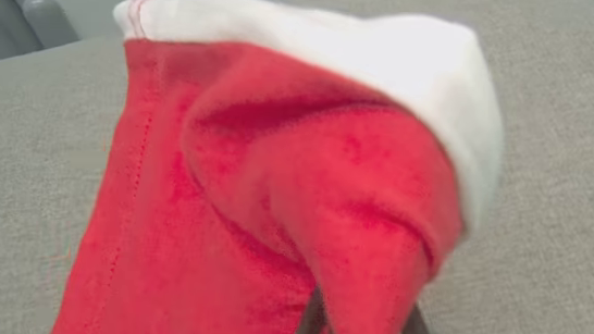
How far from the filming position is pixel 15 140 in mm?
296

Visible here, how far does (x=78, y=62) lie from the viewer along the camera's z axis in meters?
0.345

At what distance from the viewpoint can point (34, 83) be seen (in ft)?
1.100

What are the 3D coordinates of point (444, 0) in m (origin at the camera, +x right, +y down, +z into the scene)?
(0.088, -0.098, 0.327)

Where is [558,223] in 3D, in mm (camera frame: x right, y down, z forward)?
(108, 23, 212)

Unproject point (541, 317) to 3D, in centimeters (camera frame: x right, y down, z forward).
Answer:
(9.1, 5.5, 18.6)

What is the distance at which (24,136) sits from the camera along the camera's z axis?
29.7 centimetres

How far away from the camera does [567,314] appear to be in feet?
0.609

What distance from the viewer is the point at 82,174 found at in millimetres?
268

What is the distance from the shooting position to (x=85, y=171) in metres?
0.268

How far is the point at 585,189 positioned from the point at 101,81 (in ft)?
0.854

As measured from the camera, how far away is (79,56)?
13.78 inches

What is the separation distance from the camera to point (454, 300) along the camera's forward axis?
19.5cm
